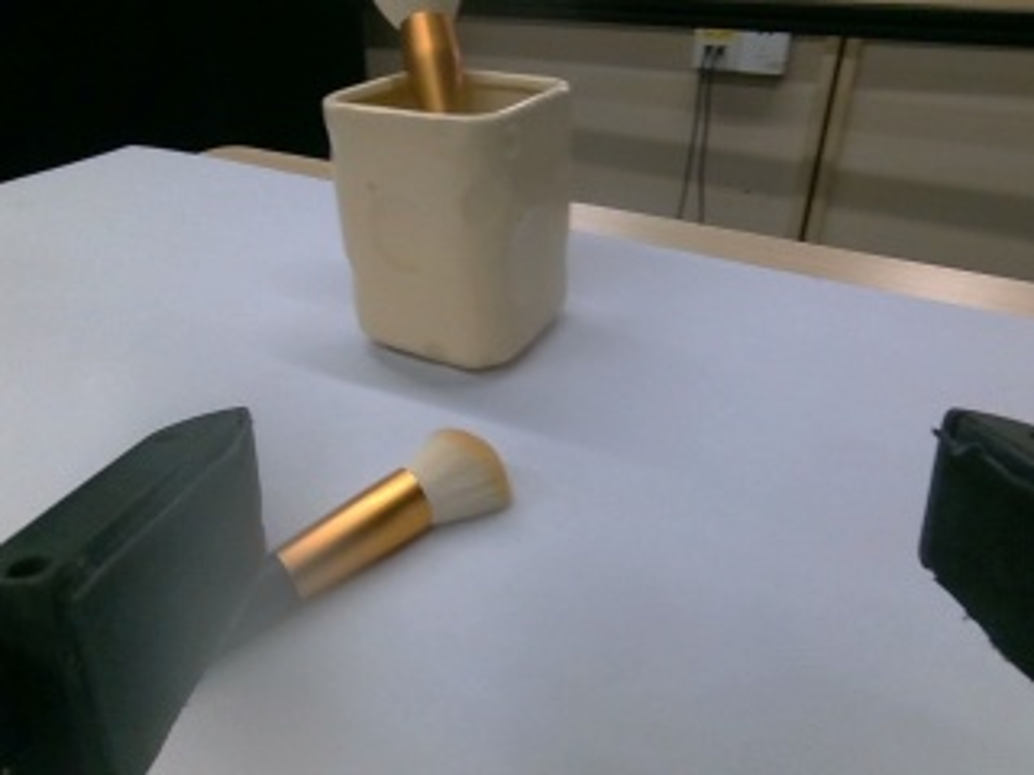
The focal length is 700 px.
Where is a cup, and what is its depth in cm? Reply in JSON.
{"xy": [450, 179], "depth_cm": 25.3}
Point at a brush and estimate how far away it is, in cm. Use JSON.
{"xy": [450, 489], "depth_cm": 22.1}
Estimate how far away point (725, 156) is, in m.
1.438
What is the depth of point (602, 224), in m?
0.507
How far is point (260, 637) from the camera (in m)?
0.195
